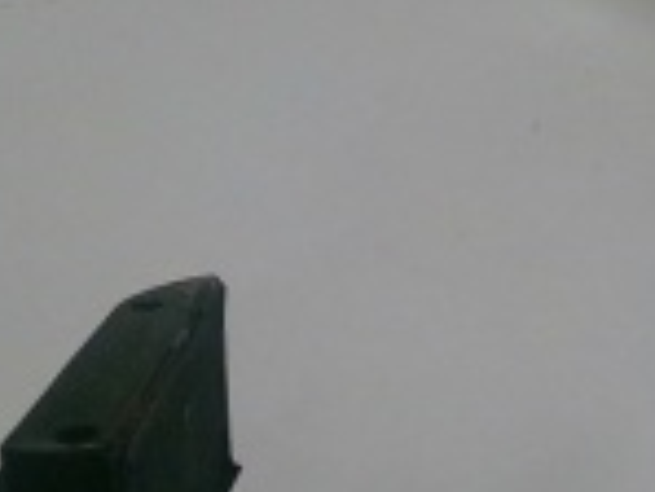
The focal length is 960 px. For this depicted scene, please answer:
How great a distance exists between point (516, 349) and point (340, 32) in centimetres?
15.2

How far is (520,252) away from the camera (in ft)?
0.889

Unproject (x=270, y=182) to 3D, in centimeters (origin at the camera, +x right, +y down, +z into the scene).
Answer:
(-1.6, -1.9, 29.0)

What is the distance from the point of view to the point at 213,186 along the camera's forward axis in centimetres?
28.9

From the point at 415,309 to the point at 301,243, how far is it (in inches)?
1.55

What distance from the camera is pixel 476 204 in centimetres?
28.6

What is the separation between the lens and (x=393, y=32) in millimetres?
349

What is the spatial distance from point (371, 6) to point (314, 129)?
0.076 m

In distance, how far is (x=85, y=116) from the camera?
12.23 inches

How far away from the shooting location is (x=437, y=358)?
0.244 meters

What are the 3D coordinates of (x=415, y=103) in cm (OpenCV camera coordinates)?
(3.0, -4.7, 32.0)

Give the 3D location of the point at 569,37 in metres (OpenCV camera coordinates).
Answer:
(0.089, -0.076, 0.348)

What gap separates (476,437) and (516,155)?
108 millimetres

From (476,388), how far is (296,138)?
108 millimetres

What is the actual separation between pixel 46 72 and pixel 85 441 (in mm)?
275

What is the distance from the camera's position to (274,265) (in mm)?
265

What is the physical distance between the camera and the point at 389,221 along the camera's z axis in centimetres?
27.9

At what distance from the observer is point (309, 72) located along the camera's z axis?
0.331 m
